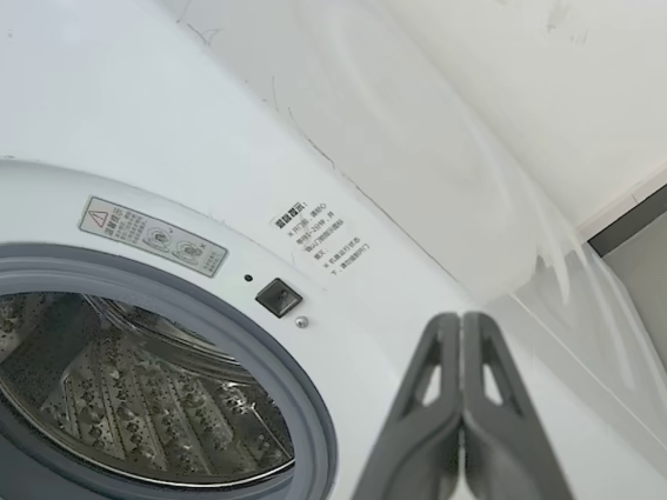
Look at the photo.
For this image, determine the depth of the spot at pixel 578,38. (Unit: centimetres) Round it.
81cm.
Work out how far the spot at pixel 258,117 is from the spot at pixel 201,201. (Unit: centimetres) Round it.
6cm.
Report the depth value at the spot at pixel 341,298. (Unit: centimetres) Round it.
36cm.
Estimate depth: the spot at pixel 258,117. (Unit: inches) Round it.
12in.
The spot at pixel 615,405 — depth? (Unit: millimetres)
426mm.
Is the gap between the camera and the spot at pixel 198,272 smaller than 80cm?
Yes.
